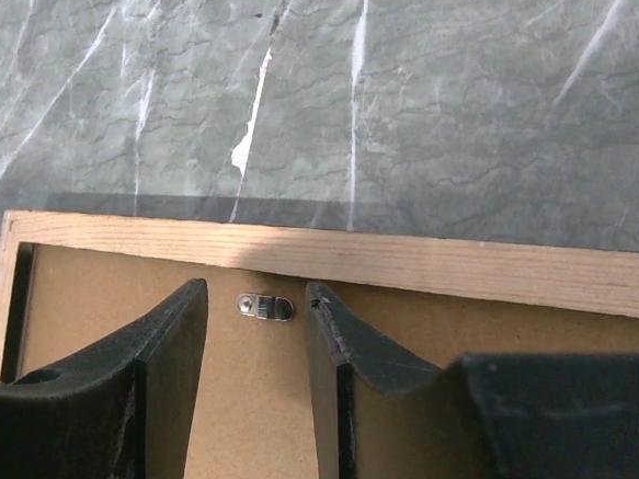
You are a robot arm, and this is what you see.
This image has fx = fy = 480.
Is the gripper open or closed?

The gripper is open, with a gap between its two fingers.

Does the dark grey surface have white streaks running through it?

Yes, it does.

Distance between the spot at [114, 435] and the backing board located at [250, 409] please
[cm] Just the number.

10.6

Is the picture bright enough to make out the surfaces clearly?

Yes, the lighting is bright enough to see the surfaces clearly, though the image is a little soft.

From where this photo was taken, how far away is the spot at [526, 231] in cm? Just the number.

14.4

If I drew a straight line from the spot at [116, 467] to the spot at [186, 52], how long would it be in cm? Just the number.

18.0

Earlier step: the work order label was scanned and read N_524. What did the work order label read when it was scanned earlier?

The work order label read N_524.

